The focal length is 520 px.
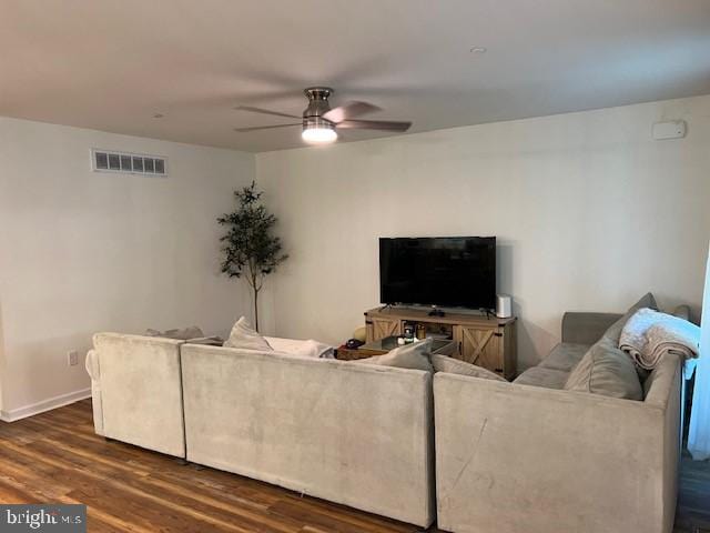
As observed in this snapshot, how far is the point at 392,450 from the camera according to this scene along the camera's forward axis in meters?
2.58

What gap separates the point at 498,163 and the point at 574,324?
5.52 ft

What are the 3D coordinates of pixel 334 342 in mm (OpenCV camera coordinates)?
(-246, 909, 6211)

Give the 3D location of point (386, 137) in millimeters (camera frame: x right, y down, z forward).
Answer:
(343, -1404, 5637)

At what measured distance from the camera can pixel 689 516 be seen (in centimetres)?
266

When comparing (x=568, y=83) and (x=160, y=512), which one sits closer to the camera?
(x=160, y=512)

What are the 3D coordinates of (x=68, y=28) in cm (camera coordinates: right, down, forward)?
(-135, -112, 244)

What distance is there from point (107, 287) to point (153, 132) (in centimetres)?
156

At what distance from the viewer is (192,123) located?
469cm

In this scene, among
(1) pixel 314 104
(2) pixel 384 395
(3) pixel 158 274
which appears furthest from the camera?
(3) pixel 158 274

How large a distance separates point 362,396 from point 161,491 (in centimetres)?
140

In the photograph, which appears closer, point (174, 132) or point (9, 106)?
point (9, 106)

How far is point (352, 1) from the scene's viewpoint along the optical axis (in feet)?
7.36

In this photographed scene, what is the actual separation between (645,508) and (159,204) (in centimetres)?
497

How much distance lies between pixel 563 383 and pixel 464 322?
1.66m

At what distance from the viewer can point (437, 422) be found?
248 centimetres

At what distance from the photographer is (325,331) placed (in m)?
6.28

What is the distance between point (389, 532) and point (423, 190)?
3.67 m

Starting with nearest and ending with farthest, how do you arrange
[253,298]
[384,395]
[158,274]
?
[384,395], [158,274], [253,298]

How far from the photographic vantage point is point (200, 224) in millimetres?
5949

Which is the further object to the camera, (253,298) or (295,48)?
(253,298)

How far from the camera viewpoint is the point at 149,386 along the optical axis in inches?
135

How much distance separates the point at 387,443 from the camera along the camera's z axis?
2.58 metres
